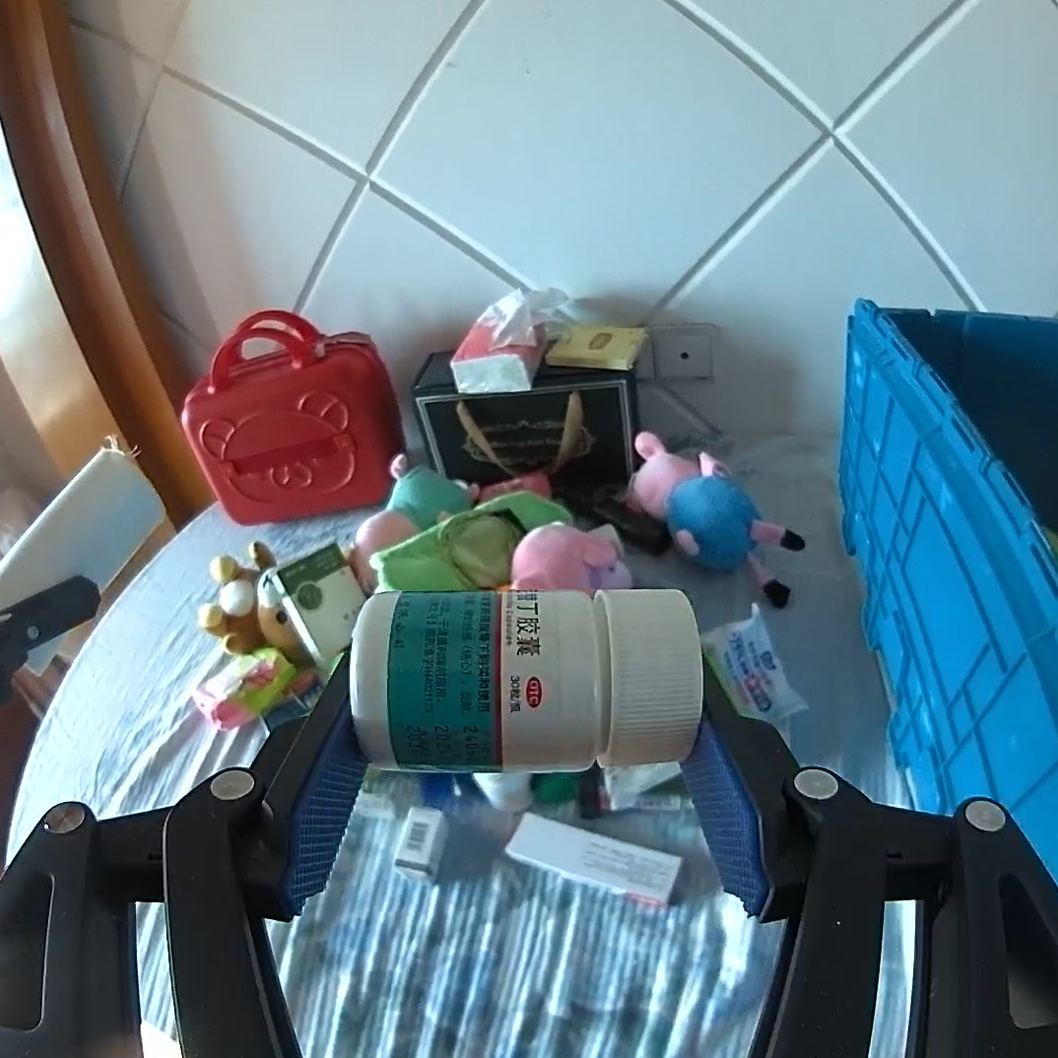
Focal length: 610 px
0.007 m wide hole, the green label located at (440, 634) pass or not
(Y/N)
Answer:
N
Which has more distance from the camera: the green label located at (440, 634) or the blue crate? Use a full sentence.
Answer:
Between the blue crate and the green label located at (440, 634), the greater distance from the camera belongs to the blue crate.
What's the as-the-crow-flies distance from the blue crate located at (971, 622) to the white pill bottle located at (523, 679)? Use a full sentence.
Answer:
In the real scene, the blue crate located at (971, 622) and the white pill bottle located at (523, 679) are separated by 0.303 m, point to point.
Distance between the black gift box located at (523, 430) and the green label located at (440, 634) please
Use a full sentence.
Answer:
The direct distance between the black gift box located at (523, 430) and the green label located at (440, 634) works out to 0.657 m.
